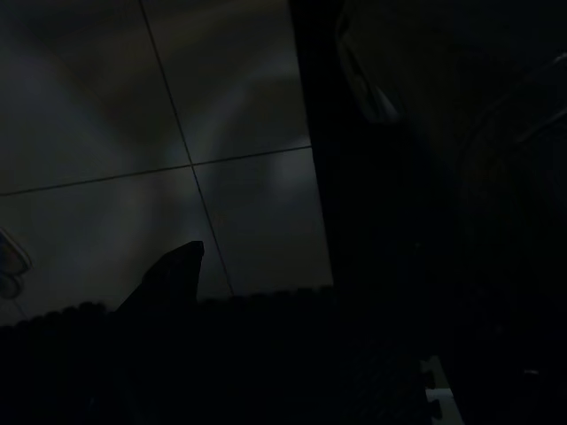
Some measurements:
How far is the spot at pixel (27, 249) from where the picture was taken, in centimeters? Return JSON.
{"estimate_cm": 71.3}
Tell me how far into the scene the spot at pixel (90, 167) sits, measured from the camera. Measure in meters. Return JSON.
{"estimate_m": 0.620}
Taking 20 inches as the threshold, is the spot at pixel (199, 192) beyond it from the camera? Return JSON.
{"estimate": true}
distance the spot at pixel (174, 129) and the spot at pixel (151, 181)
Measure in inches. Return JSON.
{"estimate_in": 4.5}
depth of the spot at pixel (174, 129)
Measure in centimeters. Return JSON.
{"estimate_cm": 58.9}
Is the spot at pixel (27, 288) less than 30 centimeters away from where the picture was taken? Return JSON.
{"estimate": false}
